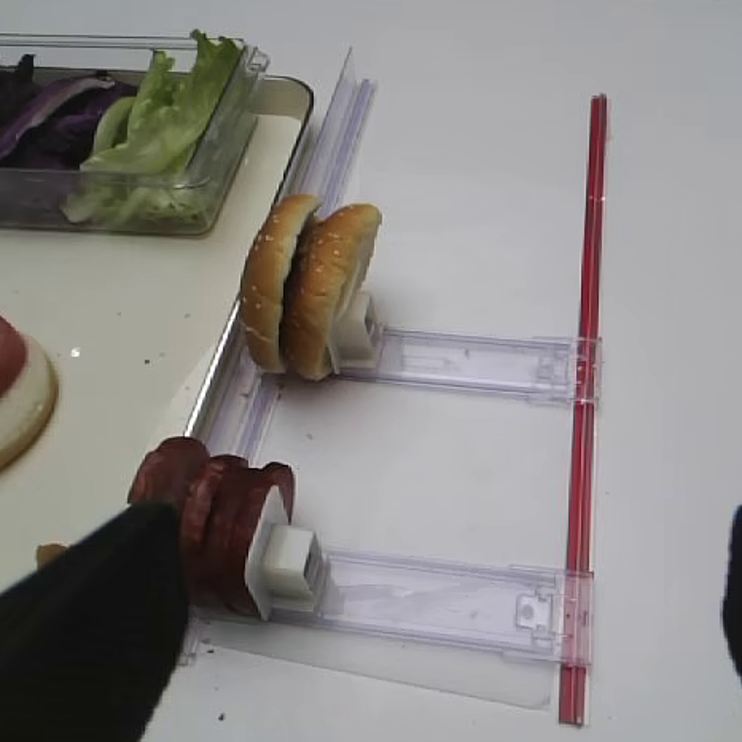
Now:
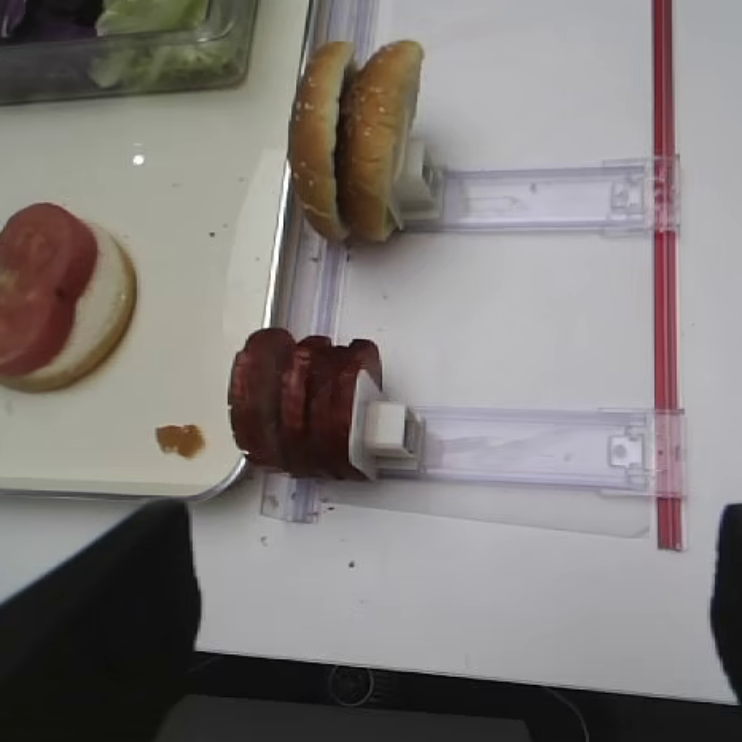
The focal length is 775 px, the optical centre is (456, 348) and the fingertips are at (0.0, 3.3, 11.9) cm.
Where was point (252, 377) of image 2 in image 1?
[159, 478]
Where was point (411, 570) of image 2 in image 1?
[287, 729]
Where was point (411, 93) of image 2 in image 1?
[366, 246]
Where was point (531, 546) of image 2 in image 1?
[423, 710]
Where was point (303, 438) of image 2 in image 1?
[199, 554]
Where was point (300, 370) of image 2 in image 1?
[209, 481]
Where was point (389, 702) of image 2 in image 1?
out of view
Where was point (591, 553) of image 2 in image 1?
[487, 722]
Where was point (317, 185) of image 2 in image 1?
[264, 309]
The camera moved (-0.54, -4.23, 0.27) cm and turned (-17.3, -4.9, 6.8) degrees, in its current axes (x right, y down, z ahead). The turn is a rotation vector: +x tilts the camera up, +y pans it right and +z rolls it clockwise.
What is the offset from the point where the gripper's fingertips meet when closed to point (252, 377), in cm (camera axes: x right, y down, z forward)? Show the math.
Same point in image 1: (159, 478)
Lens distortion: small
Without the rotation = (159, 478) rotated by (17.3, 4.9, -6.8) degrees = (239, 271)
Shift in y = 271 - 377 = -106 px
Pixels from centre = 271 - 348 = -77 px
Depth = (focal length * move down - pixels from centre * move ahead) / shift = (775 * (-4.23) - (-77) * 0.27) / (-106) = (-3278.25 - (-20.79)) / (-106) = -3257.46 / (-106) = 30.7 cm
Right of the camera = (x - centre x) * depth / focal length = (252 - 456) * 30.7 / 775 = -8.1 cm
Down from the camera = (y - centre y) * depth / focal length = (377 - 348) * 30.7 / 775 = 1.1 cm
Offset = (right, down, depth) - fingertips = (-8.1, 1.1, 30.7) - (0.0, 3.3, 11.9) = (-8.1, -2.2, 18.8) cm
Between the fingers? no
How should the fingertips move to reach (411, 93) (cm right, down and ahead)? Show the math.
Same point in image 1: (366, 246)
Lens distortion: small
Without the rotation = (366, 246) rotated by (17.3, 4.9, -6.8) degrees = (401, 1)
Shift in y = 1 - 93 = -92 px
Pixels from centre = 1 - 348 = -347 px
Depth = (focal length * move down - pixels from centre * move ahead) / shift = (775 * (-4.23) - (-347) * 0.27) / (-92) = (-3278.25 - (-93.69)) / (-92) = -3184.56 / (-92) = 34.6 cm
Right of the camera = (x - centre x) * depth / focal length = (411 - 456) * 34.6 / 775 = -2.0 cm
Down from the camera = (y - centre y) * depth / focal length = (93 - 348) * 34.6 / 775 = -11.4 cm
Offset = (right, down, depth) - fingertips = (-2.0, -11.4, 34.6) - (0.0, 3.3, 11.9) = (-2.0, -14.7, 22.7) cm
Between the fingers? no
